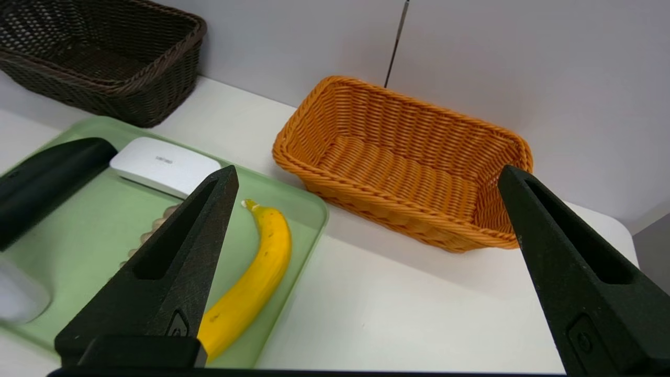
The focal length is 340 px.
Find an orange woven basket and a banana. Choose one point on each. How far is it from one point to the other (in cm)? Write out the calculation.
Orange woven basket: at (396, 157), depth ~ 50.7 cm
Banana: at (233, 312), depth ~ 31.3 cm
Offset across the image ~ 24.5 cm
Depth offset = 50.7 - 31.3 = 19.4 cm
Distance = sqrt(offset across the image**2 + depth offset**2) = sqrt(24.5**2 + 19.4**2) = 31.3 cm
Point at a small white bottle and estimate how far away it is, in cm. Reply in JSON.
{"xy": [24, 295], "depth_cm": 29.5}
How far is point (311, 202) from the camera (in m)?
0.44
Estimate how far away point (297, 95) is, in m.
0.55
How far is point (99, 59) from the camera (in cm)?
56.5
